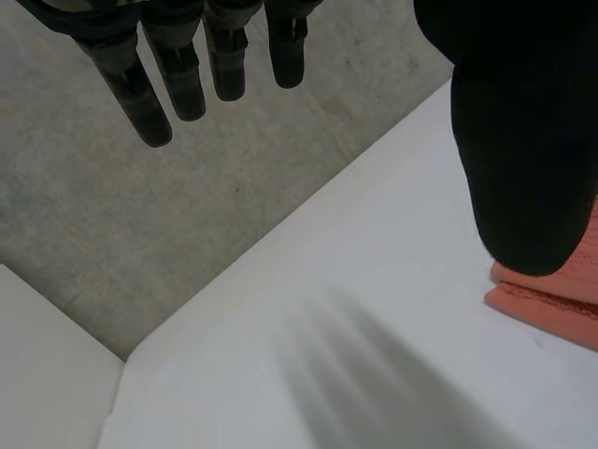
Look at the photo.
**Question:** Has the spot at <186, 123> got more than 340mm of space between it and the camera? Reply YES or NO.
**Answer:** YES.

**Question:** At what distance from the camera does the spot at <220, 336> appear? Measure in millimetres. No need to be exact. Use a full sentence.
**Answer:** The spot at <220, 336> has a depth from the camera of 477mm.

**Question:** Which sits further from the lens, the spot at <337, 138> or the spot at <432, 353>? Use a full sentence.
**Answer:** Seen from the camera, of the spot at <432, 353> and the spot at <337, 138> the further one is the spot at <337, 138>.

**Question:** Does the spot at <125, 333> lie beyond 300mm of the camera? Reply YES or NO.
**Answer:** YES.

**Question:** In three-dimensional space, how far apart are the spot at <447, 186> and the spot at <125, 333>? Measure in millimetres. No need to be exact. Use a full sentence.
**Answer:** The actual distance between the spot at <447, 186> and the spot at <125, 333> is close to 588mm.

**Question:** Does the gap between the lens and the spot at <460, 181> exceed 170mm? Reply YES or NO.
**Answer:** YES.

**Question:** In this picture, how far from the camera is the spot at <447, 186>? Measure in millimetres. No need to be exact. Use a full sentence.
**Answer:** In camera coordinates, the spot at <447, 186> has a depth of 415mm.

